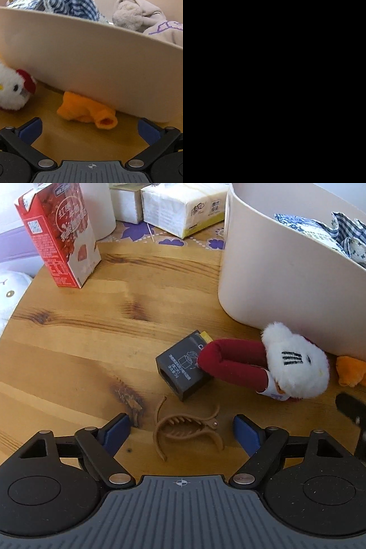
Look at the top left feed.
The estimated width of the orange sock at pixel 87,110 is 2.6 cm.
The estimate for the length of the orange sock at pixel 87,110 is 6.1 cm.
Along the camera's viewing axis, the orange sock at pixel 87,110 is 15.6 cm out.
